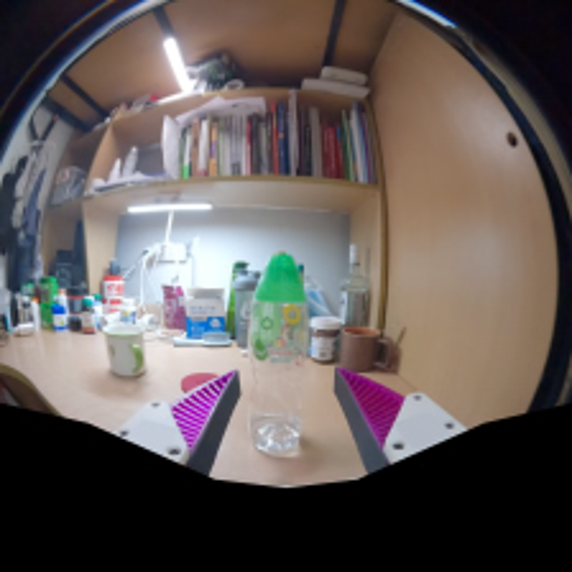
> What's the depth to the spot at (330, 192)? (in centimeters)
58.4 centimeters, roughly.
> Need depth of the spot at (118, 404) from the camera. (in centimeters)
About 22.8 centimeters.
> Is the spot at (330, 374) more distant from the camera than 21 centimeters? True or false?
true
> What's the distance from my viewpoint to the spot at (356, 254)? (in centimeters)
Maybe 61.9 centimeters.
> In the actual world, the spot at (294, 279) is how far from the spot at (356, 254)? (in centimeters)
My estimate is 45.9 centimeters.
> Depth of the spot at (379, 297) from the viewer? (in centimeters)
The depth is 55.3 centimeters.
